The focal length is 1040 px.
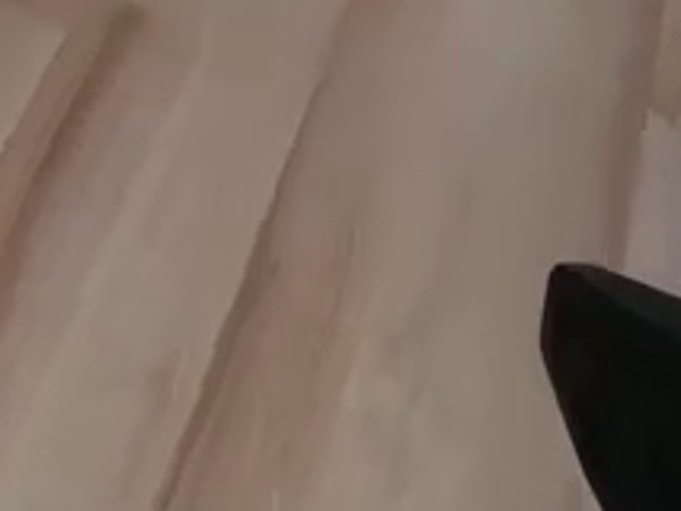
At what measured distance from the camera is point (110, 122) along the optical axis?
1.168ft

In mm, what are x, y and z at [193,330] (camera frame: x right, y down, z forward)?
(-49, 25, 343)

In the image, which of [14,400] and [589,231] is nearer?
[14,400]

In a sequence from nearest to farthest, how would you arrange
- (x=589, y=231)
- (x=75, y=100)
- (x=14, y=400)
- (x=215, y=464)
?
(x=14, y=400)
(x=215, y=464)
(x=75, y=100)
(x=589, y=231)

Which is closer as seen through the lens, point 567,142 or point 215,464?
point 215,464

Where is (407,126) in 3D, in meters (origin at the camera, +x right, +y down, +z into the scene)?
(0.025, -0.051, 0.415)

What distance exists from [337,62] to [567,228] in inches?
4.35

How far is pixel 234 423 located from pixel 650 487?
248 millimetres

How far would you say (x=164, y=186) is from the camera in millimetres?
356

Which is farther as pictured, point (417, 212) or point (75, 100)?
point (417, 212)

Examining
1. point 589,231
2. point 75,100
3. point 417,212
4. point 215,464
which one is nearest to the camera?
point 215,464

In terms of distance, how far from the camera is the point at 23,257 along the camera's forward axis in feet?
1.064

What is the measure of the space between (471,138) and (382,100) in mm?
40

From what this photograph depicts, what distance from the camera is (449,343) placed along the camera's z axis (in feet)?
1.268

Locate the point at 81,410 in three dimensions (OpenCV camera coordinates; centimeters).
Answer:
(-8.0, 4.8, 31.6)

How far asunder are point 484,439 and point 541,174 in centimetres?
11.5

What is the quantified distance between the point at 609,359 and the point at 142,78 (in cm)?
28.9

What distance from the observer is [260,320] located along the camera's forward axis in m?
0.355

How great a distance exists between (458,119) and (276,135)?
82 millimetres

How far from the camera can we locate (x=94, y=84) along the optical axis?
1.174 feet

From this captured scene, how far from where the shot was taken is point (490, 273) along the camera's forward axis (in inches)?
15.98

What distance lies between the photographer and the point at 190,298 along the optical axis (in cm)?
34.6

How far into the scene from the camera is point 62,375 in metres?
0.317
